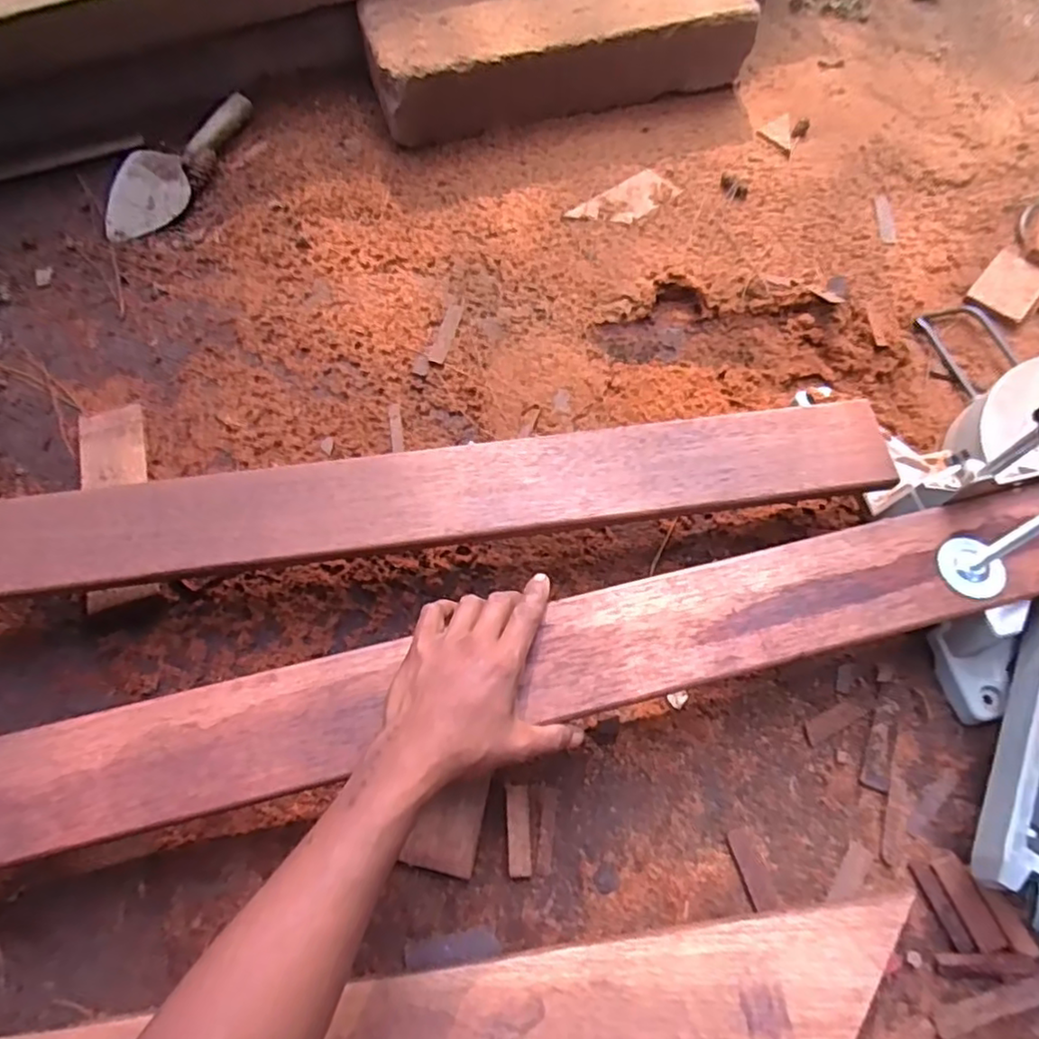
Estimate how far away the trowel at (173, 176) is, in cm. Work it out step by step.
Edge pixels: (233, 93), (121, 242)
Actual size: about 24.2 cm
Size in pixels = sqrt((233 - 121)^2 + (242 - 93)^2) = 186 px
Focal length: about 630 px
Distance = focal length * actual size / size in pixels = 630 * 24.2 / 186 = 82.0 cm
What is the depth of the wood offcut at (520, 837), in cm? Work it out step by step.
Edge pixels: (516, 784), (520, 879)
Actual size: about 7.7 cm
Size in pixels = sqrt((520 - 516)^2 + (879 - 784)^2) = 95 px
Distance = focal length * actual size / size in pixels = 630 * 7.7 / 95 = 51.1 cm
